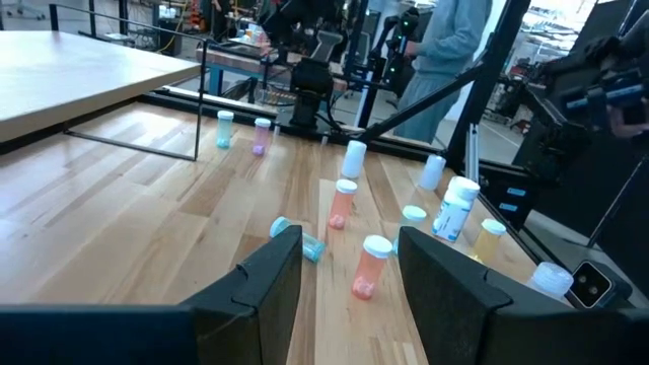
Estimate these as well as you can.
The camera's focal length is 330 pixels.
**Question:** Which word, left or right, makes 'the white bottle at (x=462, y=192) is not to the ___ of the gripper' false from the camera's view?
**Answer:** Right

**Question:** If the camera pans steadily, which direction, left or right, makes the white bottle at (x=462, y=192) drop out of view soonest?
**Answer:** Left

